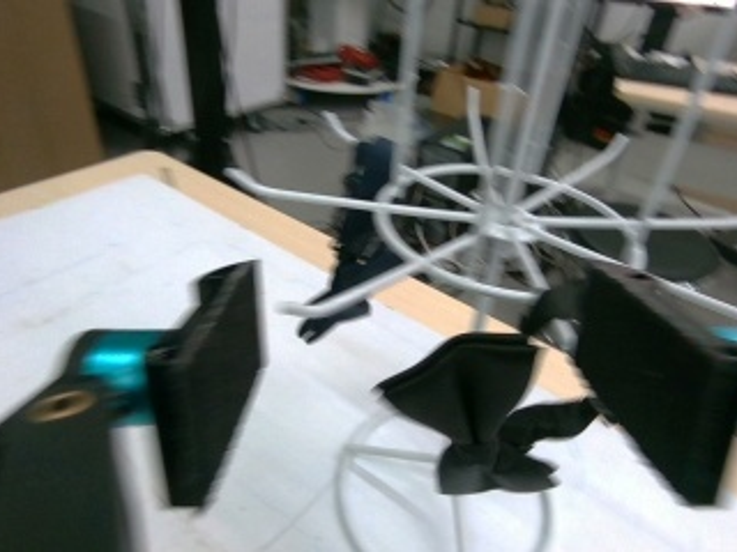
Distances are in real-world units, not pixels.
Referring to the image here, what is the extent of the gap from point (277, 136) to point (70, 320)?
212.1cm

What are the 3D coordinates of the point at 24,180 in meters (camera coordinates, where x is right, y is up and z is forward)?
(-1.230, 0.342, 1.769)

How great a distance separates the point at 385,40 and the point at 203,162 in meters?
2.036

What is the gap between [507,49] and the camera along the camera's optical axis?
2.725 metres

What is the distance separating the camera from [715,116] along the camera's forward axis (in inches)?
43.26

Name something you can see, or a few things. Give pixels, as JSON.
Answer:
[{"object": "black bow tie", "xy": [477, 424]}]

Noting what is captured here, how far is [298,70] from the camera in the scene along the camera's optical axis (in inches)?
107.13

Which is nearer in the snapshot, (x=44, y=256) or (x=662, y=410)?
(x=662, y=410)

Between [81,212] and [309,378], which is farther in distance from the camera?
[81,212]

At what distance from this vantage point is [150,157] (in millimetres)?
716

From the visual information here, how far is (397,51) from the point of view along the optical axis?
3072mm

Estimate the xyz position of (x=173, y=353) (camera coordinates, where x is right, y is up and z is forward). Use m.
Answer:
(-0.029, -0.011, 0.073)

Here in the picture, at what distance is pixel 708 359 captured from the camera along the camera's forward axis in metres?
0.071

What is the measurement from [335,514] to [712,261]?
3.313 ft

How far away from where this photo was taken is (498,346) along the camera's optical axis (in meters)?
0.135

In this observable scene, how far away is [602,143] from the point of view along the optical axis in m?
2.525

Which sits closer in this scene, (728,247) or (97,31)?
(728,247)

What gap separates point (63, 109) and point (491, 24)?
84.02 inches
